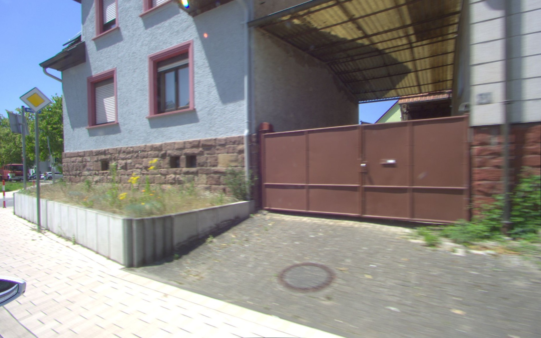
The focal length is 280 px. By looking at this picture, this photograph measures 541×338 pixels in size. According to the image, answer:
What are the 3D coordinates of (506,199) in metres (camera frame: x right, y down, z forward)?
(3.28, 0.34, 3.86)

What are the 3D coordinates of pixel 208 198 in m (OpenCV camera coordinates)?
(-1.29, 0.49, 5.77)

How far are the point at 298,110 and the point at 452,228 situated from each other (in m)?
5.02

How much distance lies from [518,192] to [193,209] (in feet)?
16.4

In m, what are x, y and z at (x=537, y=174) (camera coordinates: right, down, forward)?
(3.59, 0.01, 3.73)

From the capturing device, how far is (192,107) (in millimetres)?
7150

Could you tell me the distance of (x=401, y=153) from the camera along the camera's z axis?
15.1 ft

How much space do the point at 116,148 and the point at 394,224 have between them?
846cm

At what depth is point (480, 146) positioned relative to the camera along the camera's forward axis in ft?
13.3

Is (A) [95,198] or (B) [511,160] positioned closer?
(B) [511,160]

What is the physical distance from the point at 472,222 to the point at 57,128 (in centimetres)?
3068

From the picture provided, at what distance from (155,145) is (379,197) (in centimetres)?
622

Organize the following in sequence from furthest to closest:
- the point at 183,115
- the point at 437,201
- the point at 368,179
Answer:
the point at 183,115
the point at 368,179
the point at 437,201

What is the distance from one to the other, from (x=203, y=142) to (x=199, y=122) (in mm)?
536

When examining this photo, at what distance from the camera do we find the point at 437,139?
435cm

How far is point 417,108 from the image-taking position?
52.8 feet

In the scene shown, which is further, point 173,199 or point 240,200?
point 240,200

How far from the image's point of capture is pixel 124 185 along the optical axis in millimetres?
8558

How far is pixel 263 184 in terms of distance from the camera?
6153 mm

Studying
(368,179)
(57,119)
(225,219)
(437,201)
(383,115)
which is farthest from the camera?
(383,115)

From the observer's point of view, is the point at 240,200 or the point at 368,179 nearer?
the point at 368,179

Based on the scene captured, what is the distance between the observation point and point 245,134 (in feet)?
20.2

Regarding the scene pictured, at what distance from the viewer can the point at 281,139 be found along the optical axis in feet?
19.2
